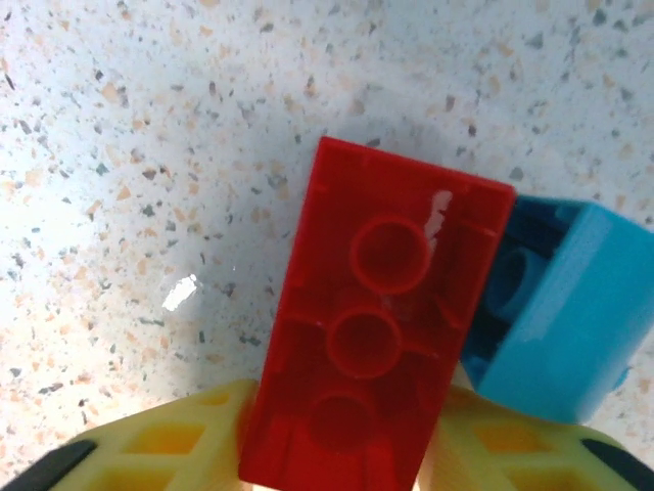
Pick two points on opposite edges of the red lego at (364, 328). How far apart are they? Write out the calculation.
Actual span ≈ 3.0 cm
Edge pixels: (279, 307), (458, 352)
Apparent span = √((458 - 279)² + (352 - 307)²) = 185 px
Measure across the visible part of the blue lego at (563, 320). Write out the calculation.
Actual span ≈ 3.4 cm
Edge pixels: (530, 414), (604, 208)
Apparent span = √((604 - 530)² + (414 - 208)²) = 219 px
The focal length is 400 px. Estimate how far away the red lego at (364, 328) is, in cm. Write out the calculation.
Depth = focal length · actual span / apparent span = 400 · 3.0 / 185 = 6.5 cm
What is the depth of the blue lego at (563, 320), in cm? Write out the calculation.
Depth = focal length · actual span / apparent span = 400 · 3.4 / 219 = 6.2 cm
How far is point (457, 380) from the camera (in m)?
0.088
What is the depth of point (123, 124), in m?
0.088
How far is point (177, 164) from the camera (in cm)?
8.8
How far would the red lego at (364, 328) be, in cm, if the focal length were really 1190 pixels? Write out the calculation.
Depth = focal length · actual span / apparent span = 1190 · 3.0 / 185 = 19.3 cm
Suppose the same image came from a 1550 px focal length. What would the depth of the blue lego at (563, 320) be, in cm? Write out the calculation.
Depth = focal length · actual span / apparent span = 1550 · 3.4 / 219 = 24.1 cm
